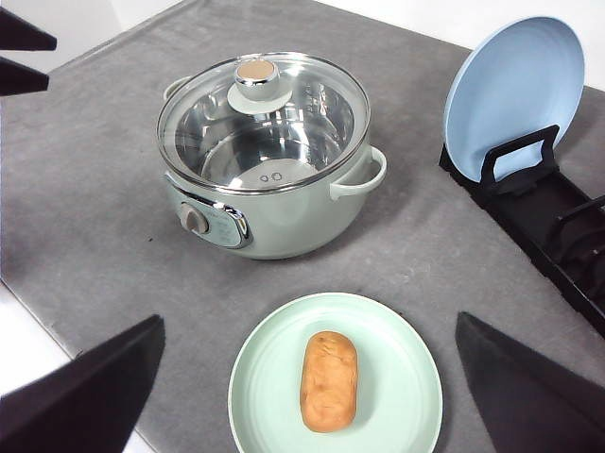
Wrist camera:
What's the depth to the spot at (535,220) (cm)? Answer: Approximately 52.5 cm
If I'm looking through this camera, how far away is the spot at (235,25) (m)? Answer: Approximately 0.879 m
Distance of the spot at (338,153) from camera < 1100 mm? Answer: Yes
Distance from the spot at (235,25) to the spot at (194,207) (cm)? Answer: Approximately 58.4 cm
